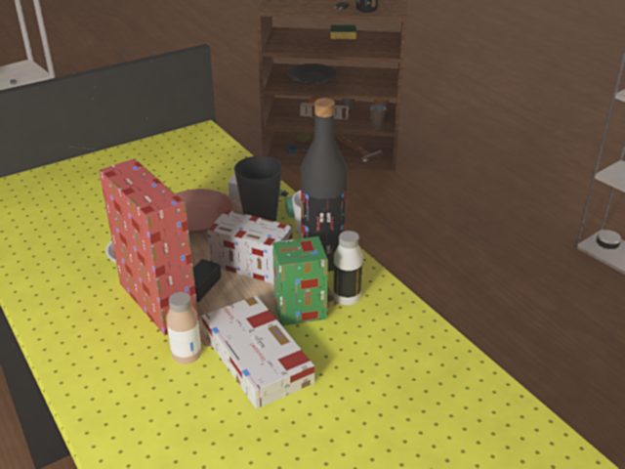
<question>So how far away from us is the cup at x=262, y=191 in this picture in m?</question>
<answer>1.36</answer>
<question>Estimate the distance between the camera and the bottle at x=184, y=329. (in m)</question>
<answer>1.09</answer>
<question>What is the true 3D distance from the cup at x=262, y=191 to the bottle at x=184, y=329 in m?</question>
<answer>0.36</answer>
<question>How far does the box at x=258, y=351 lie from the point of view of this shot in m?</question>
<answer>1.09</answer>
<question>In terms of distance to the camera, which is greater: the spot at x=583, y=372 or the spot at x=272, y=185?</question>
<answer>spot at x=583, y=372</answer>
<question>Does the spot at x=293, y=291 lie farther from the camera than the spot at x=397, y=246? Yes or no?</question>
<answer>no</answer>
